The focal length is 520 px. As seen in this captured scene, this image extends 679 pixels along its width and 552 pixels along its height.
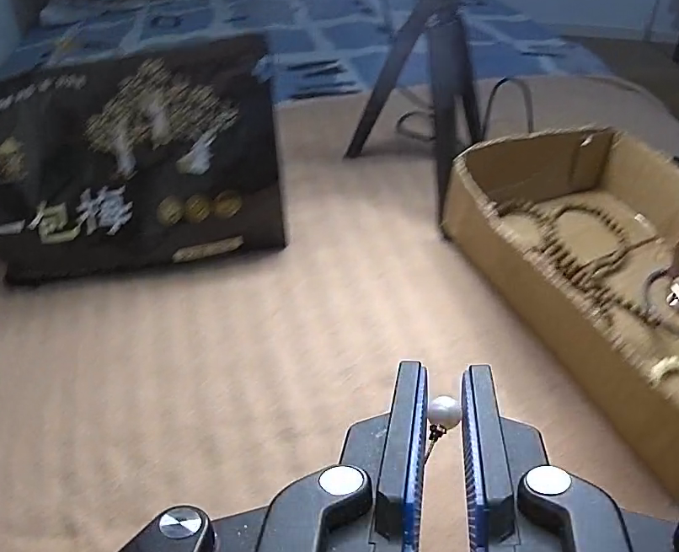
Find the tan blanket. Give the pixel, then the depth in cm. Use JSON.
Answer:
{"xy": [102, 391], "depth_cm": 28.2}

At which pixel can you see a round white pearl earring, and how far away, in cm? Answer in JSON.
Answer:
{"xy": [443, 412], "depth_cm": 12.0}

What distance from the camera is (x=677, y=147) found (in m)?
0.478

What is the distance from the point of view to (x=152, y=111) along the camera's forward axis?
0.961 feet

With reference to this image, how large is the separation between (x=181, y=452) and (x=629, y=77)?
1.731m

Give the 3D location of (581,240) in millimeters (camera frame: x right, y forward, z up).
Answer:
(178, 353, 25)

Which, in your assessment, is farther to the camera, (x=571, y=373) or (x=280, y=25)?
(x=280, y=25)

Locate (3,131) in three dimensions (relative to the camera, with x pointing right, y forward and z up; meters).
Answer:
(-0.226, 0.280, 0.088)

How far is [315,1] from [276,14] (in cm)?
10.6

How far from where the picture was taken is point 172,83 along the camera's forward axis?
0.936 ft

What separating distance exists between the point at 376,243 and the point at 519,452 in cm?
28.6

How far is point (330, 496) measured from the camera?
0.080 m

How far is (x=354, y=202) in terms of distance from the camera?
15.89 inches

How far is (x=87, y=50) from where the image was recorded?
2.419 ft

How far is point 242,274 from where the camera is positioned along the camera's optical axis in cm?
34.9

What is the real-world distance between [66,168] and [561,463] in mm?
342

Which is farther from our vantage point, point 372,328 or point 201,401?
point 372,328

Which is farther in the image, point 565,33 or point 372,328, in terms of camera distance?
point 565,33

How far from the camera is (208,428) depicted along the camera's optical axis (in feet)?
0.873
